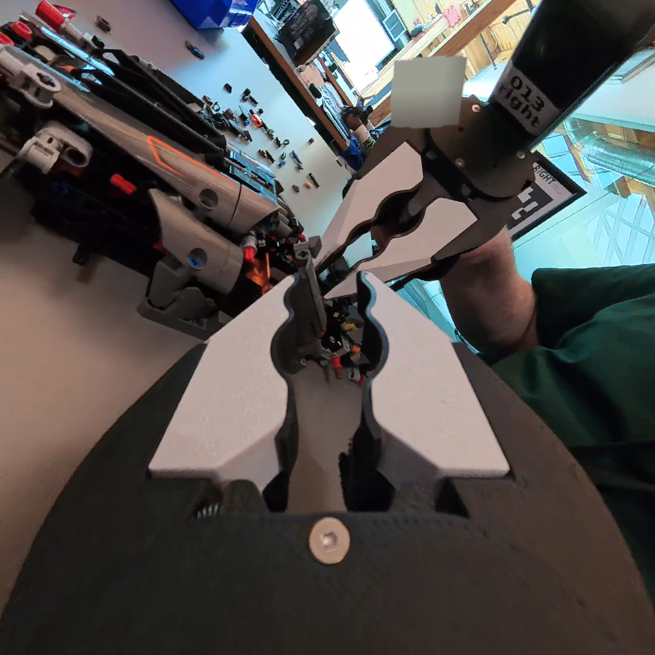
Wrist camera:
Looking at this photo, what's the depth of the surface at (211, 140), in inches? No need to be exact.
6in

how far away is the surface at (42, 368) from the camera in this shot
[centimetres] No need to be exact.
11cm

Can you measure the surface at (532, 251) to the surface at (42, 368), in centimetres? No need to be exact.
420cm

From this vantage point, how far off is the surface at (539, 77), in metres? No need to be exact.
0.16m

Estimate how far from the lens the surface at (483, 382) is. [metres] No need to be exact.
0.08m

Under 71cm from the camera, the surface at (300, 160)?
yes

